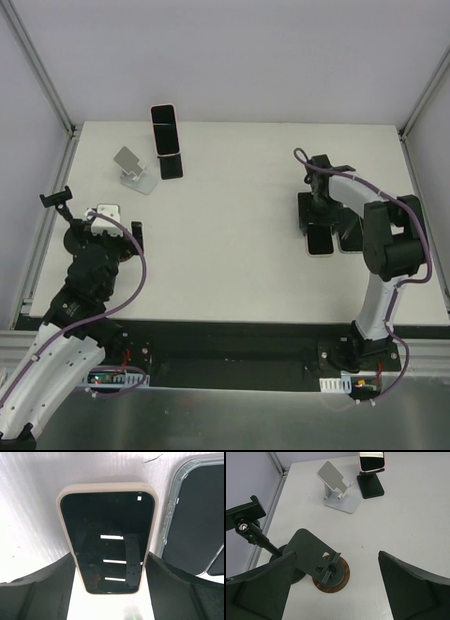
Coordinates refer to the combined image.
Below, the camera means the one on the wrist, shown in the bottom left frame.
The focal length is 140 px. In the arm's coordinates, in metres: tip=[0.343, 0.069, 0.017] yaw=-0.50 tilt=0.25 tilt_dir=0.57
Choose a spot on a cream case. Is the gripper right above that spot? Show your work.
Cream case: pixel (107, 539)
Going straight down, the gripper lands at: (111, 554)
Gap right in the image ≈ -0.003 m
Gap up in the image ≈ 0.031 m
Image right, in the arm's axes = (cos(yaw), sin(yaw)) = (cos(-0.50), sin(-0.50)) = (0.878, -0.479)
Image up, in the arm's axes = (-sin(yaw), cos(yaw)) = (0.479, 0.878)
Move = gap right × image right + gap up × image up = -0.003 × (0.878, -0.479) + 0.031 × (0.479, 0.878) = (0.012, 0.029) m
Target = tip + move = (0.343, 0.069) + (0.012, 0.029) = (0.355, 0.098) m
Distance to move = √(0.012² + 0.029²) = 0.031 m
Lined up (within 0.02 m)? 0.031 ≥ 0.02, so no
